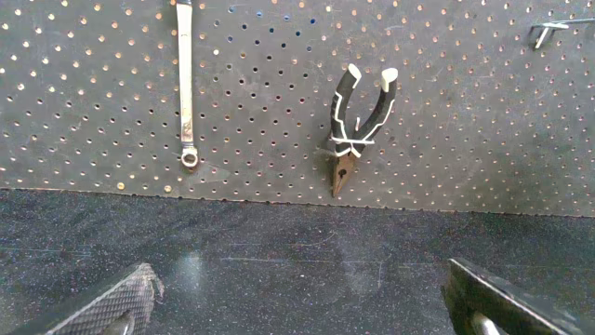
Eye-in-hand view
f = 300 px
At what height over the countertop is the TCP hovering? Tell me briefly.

The tips are 15 cm up.

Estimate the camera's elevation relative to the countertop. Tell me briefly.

The camera is at 23 cm.

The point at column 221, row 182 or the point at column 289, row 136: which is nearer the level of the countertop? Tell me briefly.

The point at column 221, row 182 is lower.

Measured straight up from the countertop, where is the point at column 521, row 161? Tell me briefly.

It's 8 cm up.

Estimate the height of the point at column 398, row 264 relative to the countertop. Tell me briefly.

Its height is 0 cm.

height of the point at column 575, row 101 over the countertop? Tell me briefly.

It's 16 cm up.

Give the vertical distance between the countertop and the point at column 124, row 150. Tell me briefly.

Its height is 6 cm.

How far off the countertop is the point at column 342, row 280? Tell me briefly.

Its height is 0 cm.

